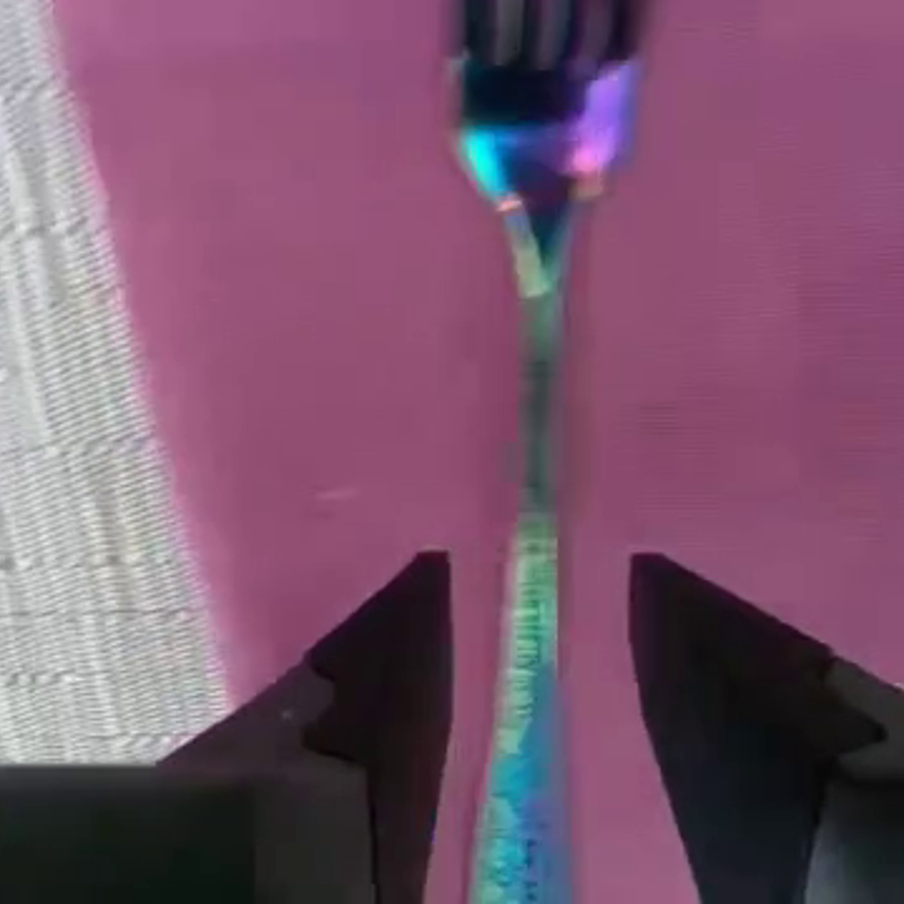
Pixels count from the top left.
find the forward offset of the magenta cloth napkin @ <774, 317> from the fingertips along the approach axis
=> Approximately 2.3 centimetres.
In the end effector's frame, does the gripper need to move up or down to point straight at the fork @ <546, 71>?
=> Up.
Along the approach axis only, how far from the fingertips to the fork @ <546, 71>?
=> Approximately 2.4 centimetres.
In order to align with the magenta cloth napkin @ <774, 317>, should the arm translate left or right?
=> Right.
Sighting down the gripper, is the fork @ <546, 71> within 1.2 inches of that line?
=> No.
